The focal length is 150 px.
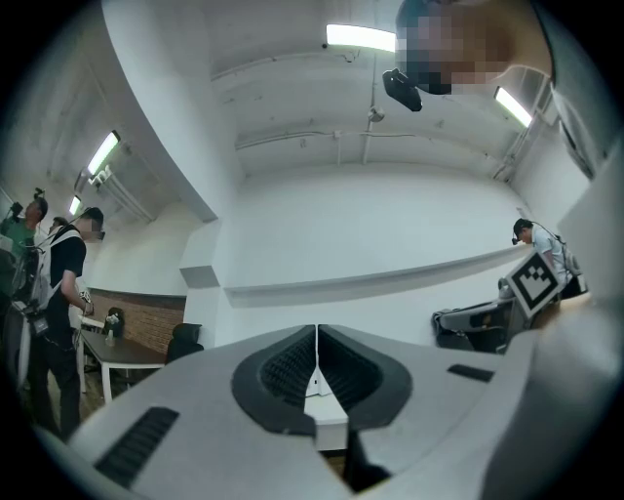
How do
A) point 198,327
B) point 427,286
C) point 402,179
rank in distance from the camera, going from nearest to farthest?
point 198,327
point 427,286
point 402,179

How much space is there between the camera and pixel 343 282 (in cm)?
119.7

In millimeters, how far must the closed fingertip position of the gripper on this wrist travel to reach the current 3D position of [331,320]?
1101

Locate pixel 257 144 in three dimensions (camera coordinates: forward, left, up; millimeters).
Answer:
(1519, 671, 1293)

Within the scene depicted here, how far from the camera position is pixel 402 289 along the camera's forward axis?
3.683 feet

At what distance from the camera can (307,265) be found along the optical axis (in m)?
1.158

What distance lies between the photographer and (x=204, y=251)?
1.110 metres

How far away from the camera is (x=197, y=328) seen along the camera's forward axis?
88.7cm

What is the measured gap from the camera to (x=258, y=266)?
119.3 cm

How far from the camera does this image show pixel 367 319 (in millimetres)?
1049

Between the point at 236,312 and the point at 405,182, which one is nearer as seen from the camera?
the point at 236,312

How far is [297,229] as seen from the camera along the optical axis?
1338 mm

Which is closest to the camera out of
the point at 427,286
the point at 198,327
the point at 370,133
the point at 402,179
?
the point at 198,327

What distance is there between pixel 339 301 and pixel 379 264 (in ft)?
1.436

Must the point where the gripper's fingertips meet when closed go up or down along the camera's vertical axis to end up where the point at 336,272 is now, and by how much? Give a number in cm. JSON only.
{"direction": "down", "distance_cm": 12.9}

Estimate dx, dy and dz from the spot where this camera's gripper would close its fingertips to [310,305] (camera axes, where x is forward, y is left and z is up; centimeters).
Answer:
(104.3, 2.4, -40.4)

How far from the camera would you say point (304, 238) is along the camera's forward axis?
127.9 cm

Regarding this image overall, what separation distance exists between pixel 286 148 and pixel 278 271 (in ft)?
4.954

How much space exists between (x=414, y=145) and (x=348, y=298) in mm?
2119

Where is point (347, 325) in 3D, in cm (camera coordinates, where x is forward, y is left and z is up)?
(104.4, -27.1, -59.2)

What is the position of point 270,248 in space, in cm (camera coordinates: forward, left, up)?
(126.4, 37.0, 0.5)

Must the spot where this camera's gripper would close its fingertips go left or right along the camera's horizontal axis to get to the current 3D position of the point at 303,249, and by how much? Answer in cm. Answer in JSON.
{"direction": "left", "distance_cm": 8.2}

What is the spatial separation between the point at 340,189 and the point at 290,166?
0.820 metres

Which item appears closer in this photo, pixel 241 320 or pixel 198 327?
pixel 198 327

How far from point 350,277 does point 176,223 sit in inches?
99.17

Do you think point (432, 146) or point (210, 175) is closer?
point (210, 175)

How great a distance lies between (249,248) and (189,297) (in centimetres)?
73.1
